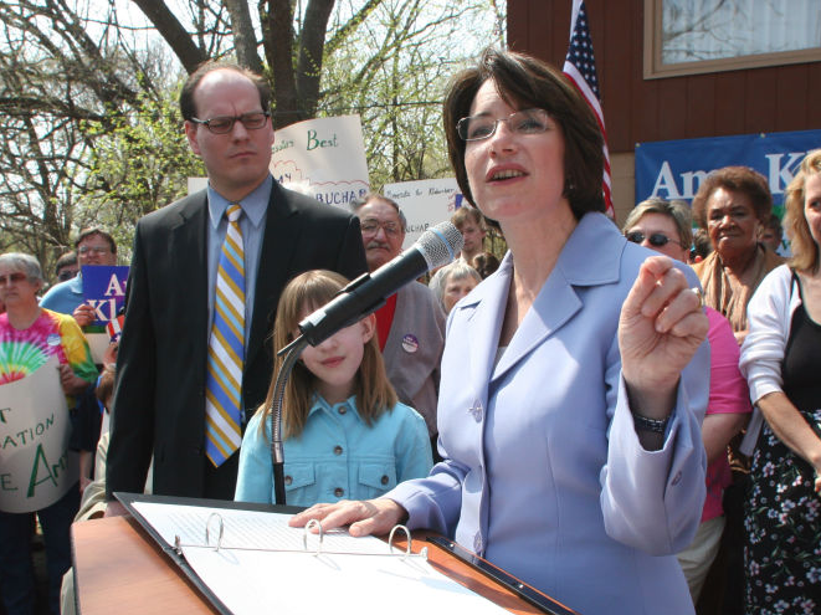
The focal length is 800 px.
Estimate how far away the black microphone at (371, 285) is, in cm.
134.6
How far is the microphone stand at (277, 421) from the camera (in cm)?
153.5
